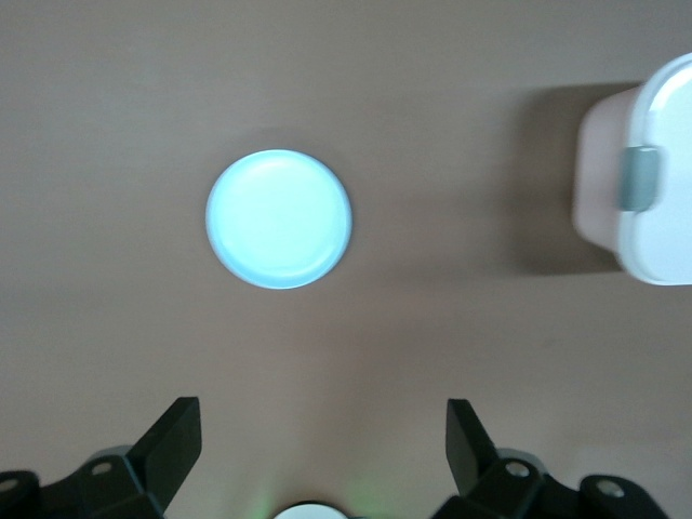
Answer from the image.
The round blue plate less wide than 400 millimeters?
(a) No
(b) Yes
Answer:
(b) Yes
